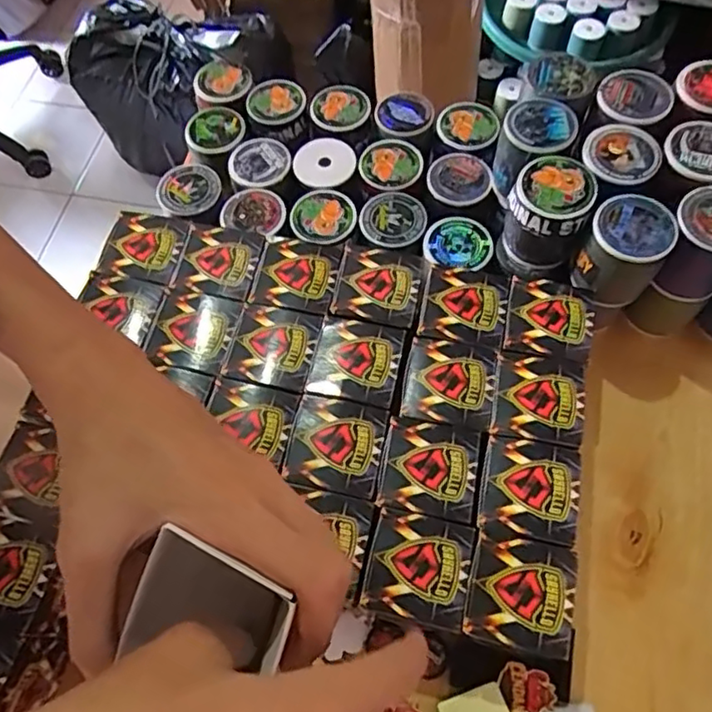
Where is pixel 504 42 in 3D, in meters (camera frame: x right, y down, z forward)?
(0.293, -0.619, 1.214)

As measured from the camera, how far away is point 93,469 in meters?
0.25

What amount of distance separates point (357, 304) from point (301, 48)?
1186 millimetres

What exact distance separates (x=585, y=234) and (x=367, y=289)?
158 millimetres

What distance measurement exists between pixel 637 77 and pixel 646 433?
10.78 inches

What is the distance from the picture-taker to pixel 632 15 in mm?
1137

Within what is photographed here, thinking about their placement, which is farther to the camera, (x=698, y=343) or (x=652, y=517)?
(x=698, y=343)

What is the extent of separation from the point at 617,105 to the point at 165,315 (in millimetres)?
372

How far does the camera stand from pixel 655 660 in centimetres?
41.7

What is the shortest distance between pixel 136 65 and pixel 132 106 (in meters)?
0.09

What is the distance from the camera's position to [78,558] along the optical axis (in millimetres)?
243

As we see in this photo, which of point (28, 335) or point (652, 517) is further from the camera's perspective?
point (652, 517)

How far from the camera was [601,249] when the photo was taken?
0.42 metres

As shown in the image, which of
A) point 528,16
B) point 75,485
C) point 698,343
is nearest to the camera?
point 75,485

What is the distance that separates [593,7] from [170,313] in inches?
44.39

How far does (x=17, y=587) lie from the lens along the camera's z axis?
14.79 inches

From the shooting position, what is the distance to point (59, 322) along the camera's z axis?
0.29 m

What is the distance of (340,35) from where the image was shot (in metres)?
1.31

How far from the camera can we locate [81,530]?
0.25 meters

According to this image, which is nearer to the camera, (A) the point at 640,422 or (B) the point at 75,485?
(B) the point at 75,485

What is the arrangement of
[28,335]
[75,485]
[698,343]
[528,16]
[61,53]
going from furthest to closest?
[61,53] → [528,16] → [698,343] → [28,335] → [75,485]

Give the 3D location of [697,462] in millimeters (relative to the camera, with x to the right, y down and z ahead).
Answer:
(259, 81, 468)

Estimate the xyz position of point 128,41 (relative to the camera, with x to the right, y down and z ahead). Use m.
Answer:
(-0.474, -0.656, 1.283)
